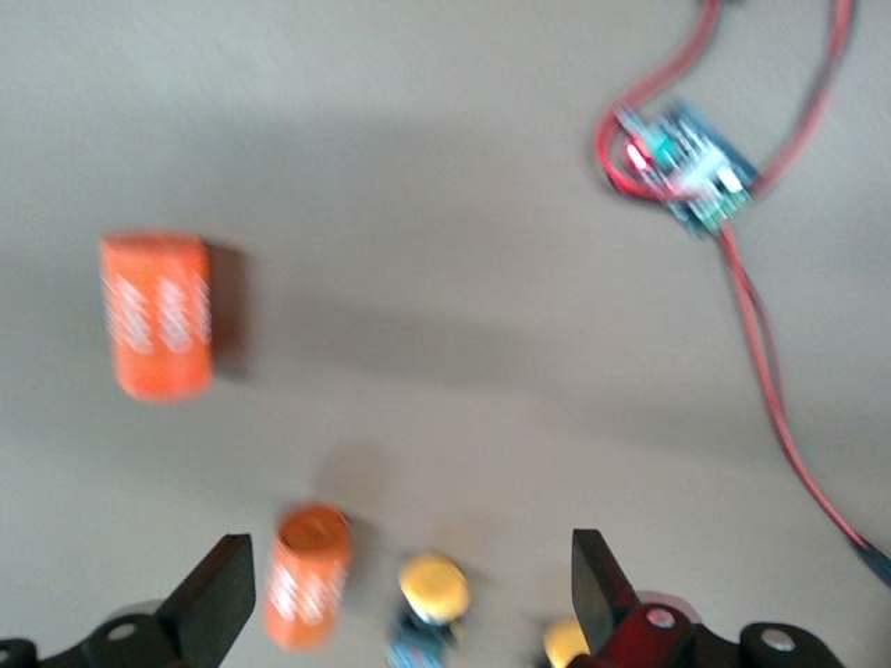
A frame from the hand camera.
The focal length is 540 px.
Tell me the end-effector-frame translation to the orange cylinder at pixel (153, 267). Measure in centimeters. The orange cylinder at pixel (153, 267) is 13.4cm to the left, 8.9cm up and 10.4cm forward.
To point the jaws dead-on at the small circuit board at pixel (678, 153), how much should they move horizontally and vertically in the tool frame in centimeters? I'd say 10.6cm to the right and 13.5cm up.
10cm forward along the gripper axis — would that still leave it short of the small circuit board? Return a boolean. false
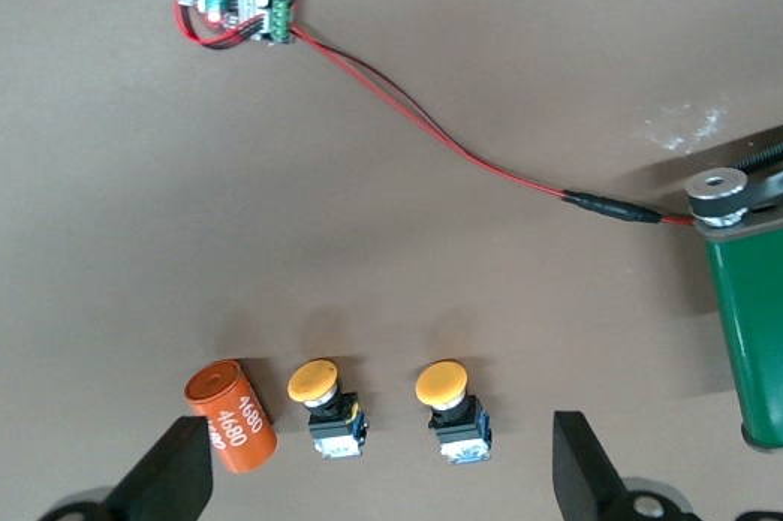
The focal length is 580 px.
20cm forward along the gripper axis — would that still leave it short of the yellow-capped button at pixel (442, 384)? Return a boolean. true
